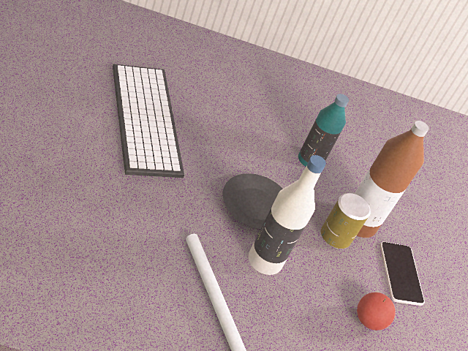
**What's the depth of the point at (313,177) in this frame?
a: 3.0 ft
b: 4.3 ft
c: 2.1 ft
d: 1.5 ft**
b: 4.3 ft

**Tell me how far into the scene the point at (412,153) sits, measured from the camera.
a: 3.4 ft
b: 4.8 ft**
b: 4.8 ft

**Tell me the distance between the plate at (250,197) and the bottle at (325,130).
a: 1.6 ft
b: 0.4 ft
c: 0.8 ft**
c: 0.8 ft

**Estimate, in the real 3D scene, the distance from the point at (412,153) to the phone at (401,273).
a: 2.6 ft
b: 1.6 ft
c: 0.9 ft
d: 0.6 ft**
c: 0.9 ft

